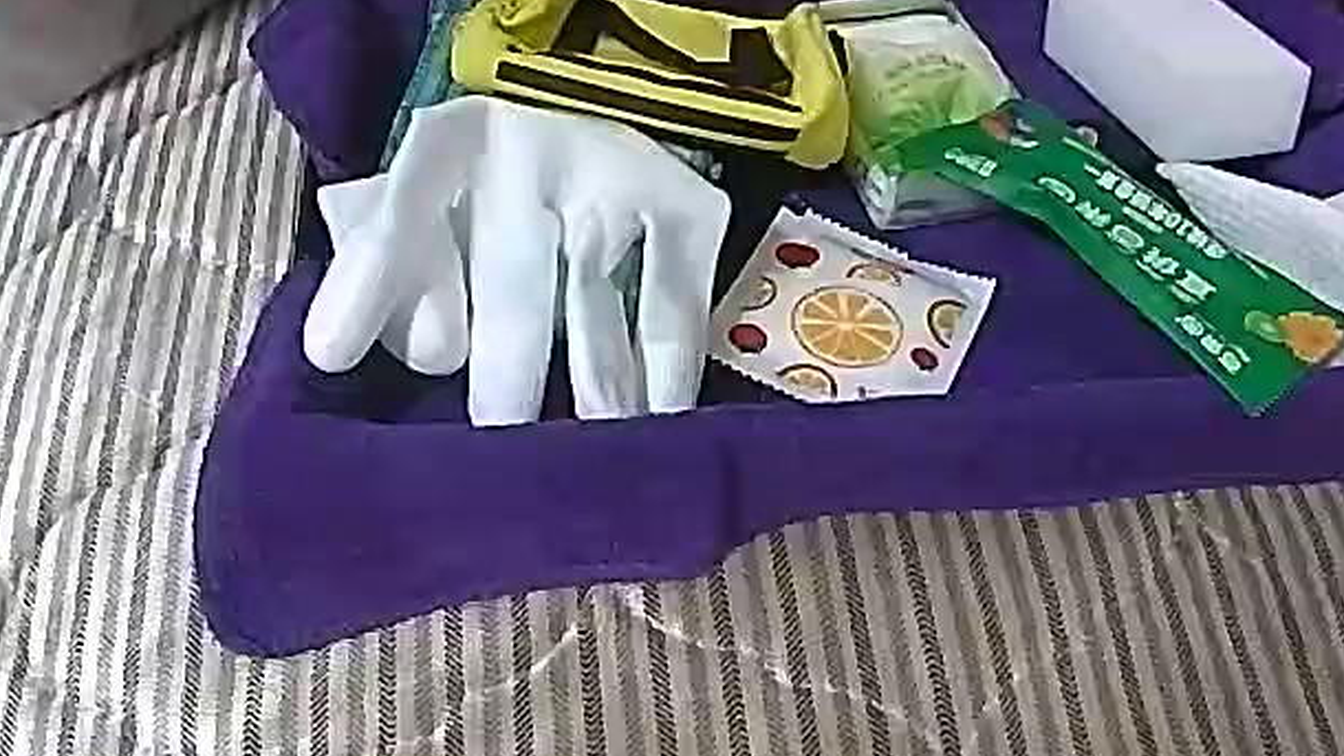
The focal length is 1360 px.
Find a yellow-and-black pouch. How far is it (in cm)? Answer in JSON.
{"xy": [655, 67], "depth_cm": 35.3}
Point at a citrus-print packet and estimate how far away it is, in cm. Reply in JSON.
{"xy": [847, 333], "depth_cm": 35.2}
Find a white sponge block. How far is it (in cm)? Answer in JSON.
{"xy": [1175, 58], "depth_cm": 36.7}
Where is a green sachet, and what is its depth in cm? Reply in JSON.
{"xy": [1168, 258], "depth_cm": 33.7}
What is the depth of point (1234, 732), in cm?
29.6
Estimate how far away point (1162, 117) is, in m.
0.375
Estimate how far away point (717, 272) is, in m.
0.370
